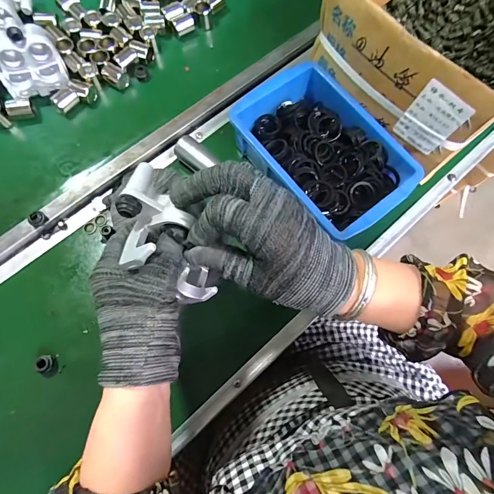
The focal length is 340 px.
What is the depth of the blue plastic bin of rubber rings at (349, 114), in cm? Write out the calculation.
Endpoints: (257, 86), (390, 212)
Physical size ~ 22.4 cm
Apparent size = sqrt((390 - 257)**2 + (212 - 86)**2) = 183 px
Depth = focal length * physical size / apparent size = 340 * 22.4 / 183 = 41.6 cm
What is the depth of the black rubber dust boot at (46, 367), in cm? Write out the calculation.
Endpoints: (34, 365), (58, 365)
Physical size ~ 2.5 cm
Apparent size = 58 - 34 = 24 px
Depth = focal length * physical size / apparent size = 340 * 2.5 / 24 = 35.4 cm
